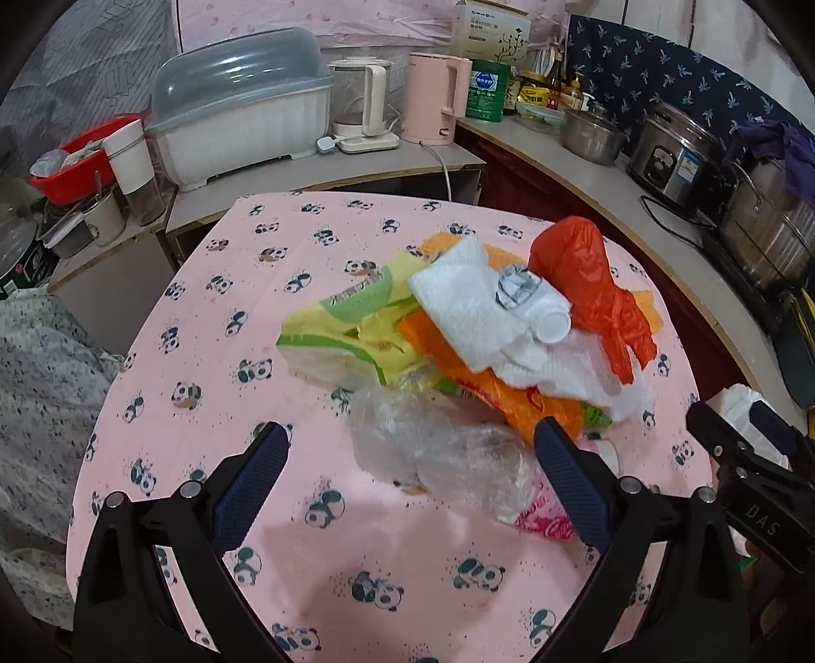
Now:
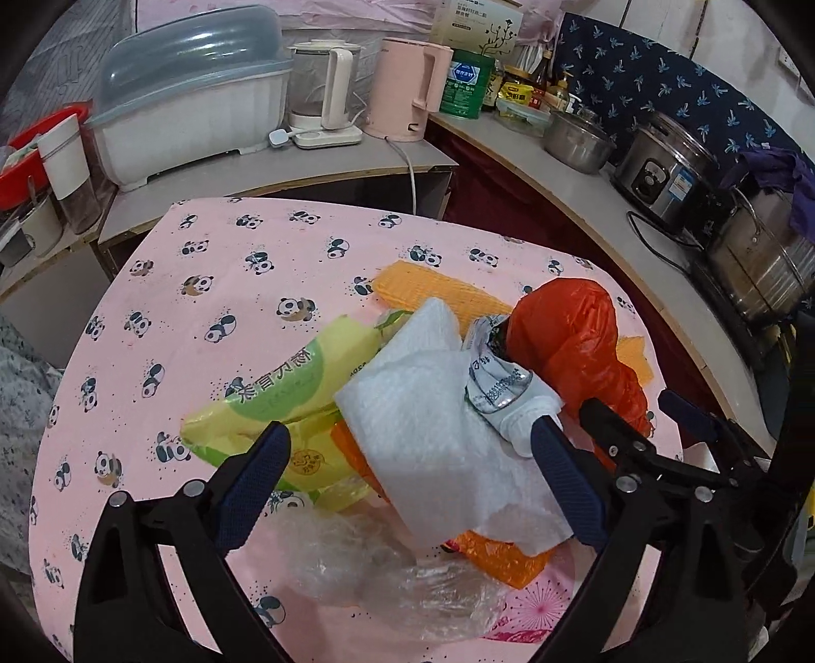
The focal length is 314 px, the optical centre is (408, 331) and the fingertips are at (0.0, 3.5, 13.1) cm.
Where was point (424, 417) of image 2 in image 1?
[468, 285]
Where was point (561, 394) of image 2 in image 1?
[568, 297]
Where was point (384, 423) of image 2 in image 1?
[441, 289]
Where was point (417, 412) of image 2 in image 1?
[463, 283]
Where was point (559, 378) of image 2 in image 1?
[563, 283]
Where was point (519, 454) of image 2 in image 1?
[539, 340]
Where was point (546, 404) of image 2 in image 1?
[554, 300]
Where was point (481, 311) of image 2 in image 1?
[508, 261]
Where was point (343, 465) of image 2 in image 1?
[407, 350]
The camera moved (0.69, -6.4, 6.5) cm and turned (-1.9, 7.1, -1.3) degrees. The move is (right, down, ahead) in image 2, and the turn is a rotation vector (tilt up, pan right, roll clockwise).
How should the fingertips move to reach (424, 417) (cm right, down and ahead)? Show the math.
In image 1: (468, 285)
Lens distortion: small
Corrected for the turn = (468, 285) rotated by (1.9, -7.1, 1.3) degrees = (430, 276)
Shift in y = 276 − 417 = -141 px
Pixels from centre = 276 − 331 = -55 px
Depth = (focal length × move down − pixels from centre × move ahead) ÷ shift = (314 × (-6.4) − (-55) × 6.5) ÷ (-141) = (-2009.6 − (-357.5)) ÷ (-141) = -1652.1 ÷ (-141) = 11.7 cm
Right of the camera = (x − centre x) × depth ÷ focal length = (424 − 408) × 11.7 ÷ 314 = 0.6 cm
Down from the camera = (y − centre y) × depth ÷ focal length = (417 − 331) × 11.7 ÷ 314 = 3.2 cm
From the fingertips = (right, down, depth) − fingertips = (0.6, 3.2, 11.7) − (0.0, 3.5, 13.1) = (0.6, -0.3, -1.4) cm
Between the fingers? yes
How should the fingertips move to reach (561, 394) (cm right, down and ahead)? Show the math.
In image 1: (568, 297)
Lens distortion: too large to triangulate
Depth ≈ 15.5 cm
Right of the camera ≈ 8.4 cm
Down from the camera ≈ 3.5 cm
From the fingertips = (right, down, depth) − fingertips = (8.4, 3.5, 15.5) − (0.0, 3.5, 13.1) = (8.4, 0.0, 2.4) cm
Between the fingers? no
